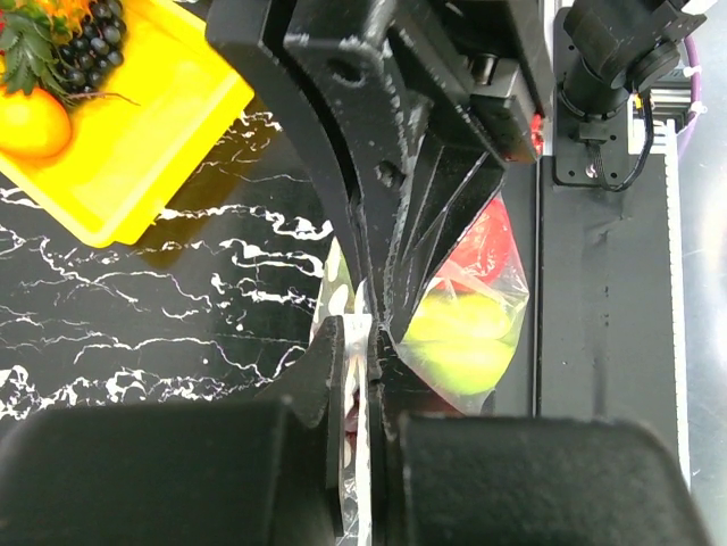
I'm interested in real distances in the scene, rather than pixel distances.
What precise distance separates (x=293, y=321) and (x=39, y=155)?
0.336 metres

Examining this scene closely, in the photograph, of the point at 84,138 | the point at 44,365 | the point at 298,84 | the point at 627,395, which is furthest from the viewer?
the point at 84,138

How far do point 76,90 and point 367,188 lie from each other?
1.734 feet

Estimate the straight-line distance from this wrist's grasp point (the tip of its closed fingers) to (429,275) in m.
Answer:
0.039

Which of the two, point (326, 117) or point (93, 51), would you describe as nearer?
point (326, 117)

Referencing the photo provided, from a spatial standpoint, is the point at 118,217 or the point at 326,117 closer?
the point at 326,117

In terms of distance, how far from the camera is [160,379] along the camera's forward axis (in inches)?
17.78

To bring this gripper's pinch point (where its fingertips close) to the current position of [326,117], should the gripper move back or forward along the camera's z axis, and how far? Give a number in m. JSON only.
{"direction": "back", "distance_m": 0.035}

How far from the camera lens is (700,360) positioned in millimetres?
401

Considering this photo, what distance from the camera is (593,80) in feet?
1.300

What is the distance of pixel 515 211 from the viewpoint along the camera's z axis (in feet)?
1.472

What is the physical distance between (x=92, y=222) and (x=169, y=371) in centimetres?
18.2

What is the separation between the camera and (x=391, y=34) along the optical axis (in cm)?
8.5

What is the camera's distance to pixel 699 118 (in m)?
0.442

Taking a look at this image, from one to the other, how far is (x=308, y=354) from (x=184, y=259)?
0.404 metres

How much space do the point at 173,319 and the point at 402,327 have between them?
14.33 inches

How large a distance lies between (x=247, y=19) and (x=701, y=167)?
19.50 inches

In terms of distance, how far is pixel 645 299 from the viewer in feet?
1.358

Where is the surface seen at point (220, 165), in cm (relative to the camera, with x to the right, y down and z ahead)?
(-15.9, -12.3, 48.8)

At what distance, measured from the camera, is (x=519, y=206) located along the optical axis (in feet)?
1.474

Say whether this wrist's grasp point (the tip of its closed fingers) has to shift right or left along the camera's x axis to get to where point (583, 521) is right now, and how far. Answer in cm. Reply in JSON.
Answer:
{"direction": "right", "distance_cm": 1.7}

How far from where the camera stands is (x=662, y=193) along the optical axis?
0.430 meters

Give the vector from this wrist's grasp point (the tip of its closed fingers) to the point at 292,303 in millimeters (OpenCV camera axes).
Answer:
(-72, 7, 303)

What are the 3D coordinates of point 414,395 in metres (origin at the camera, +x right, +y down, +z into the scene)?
(0.010, 0.023, 0.088)

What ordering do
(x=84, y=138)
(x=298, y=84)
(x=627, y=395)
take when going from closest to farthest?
(x=298, y=84) → (x=627, y=395) → (x=84, y=138)

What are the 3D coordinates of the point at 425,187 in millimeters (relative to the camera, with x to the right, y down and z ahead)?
(20, -30, 146)

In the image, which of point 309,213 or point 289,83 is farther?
point 309,213
